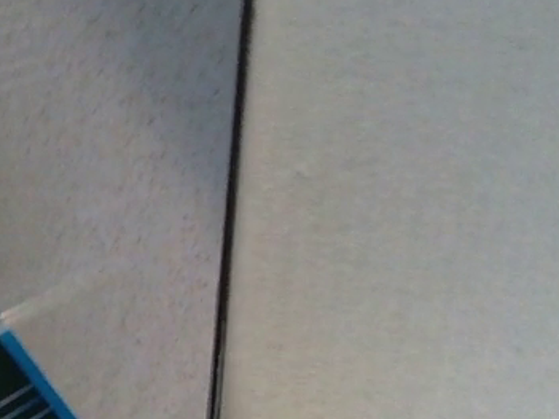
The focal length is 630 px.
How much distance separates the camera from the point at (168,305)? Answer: 0.401 metres
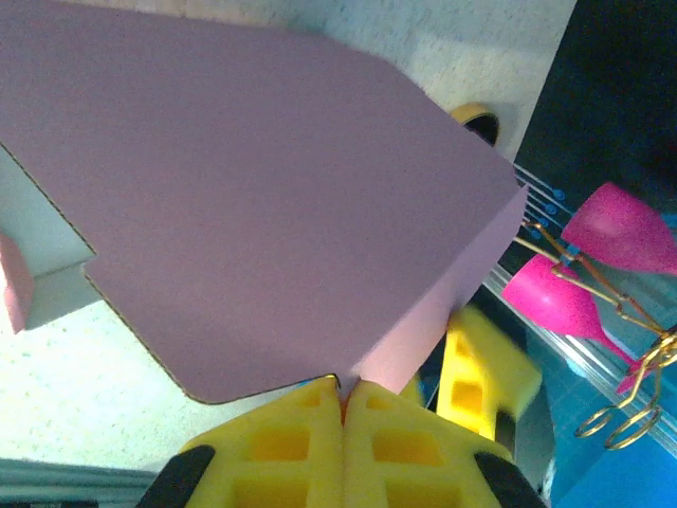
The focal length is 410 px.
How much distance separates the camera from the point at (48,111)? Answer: 0.122 metres
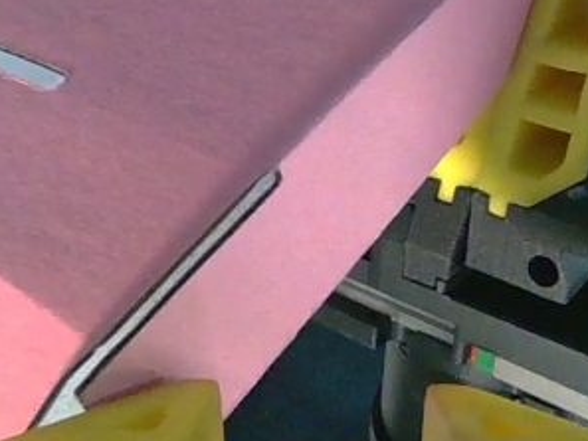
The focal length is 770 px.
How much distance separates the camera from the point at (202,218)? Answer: 0.088 metres
